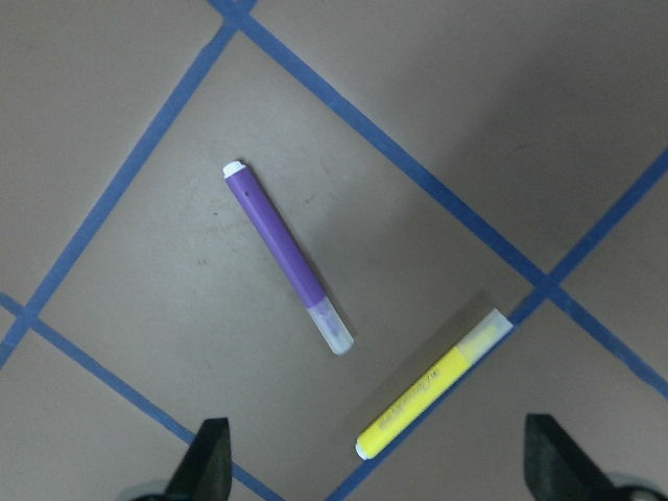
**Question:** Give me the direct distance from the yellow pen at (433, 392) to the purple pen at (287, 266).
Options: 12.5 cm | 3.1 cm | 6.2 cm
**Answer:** 12.5 cm

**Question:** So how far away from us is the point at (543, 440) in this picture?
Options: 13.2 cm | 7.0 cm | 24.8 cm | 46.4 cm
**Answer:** 13.2 cm

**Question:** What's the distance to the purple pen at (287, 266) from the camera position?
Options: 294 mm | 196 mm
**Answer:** 294 mm

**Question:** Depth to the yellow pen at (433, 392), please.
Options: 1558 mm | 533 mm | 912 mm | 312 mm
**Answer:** 312 mm

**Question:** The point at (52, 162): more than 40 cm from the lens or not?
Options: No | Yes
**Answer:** No

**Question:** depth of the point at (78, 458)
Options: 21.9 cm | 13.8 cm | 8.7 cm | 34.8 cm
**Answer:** 34.8 cm

